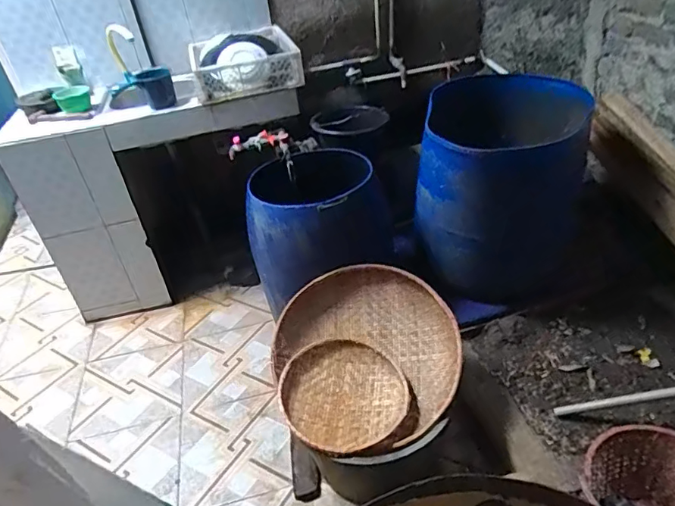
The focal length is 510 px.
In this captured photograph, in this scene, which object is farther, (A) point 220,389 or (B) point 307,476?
(A) point 220,389

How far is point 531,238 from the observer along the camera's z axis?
1674 millimetres

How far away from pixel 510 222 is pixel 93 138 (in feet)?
4.928

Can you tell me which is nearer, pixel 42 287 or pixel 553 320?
pixel 553 320

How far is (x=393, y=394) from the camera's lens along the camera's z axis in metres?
1.468

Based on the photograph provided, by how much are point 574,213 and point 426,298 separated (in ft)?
2.010

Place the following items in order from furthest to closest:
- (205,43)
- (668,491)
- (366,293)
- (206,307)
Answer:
(206,307), (205,43), (366,293), (668,491)

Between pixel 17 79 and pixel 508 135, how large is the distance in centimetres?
197.2

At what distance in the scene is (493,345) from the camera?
5.623 feet

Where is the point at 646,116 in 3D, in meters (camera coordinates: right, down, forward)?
(1.089, -0.481, 1.786)

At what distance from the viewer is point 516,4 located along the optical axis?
2226 millimetres

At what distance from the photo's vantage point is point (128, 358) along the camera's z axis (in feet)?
6.902

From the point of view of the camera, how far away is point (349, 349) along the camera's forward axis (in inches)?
62.03

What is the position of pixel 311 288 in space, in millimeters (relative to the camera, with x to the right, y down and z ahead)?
(-81, 113, 1593)

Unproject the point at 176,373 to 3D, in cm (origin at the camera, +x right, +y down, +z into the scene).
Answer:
(-64.0, 47.9, 202.2)

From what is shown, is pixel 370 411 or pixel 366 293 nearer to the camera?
pixel 370 411

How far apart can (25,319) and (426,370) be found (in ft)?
6.109

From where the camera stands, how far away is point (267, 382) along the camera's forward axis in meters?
1.938

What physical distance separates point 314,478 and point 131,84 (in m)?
1.589

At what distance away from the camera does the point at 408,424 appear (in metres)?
1.386

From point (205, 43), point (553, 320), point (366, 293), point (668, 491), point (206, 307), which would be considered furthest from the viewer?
point (206, 307)

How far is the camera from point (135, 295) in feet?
7.477

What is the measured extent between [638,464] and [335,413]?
752 millimetres
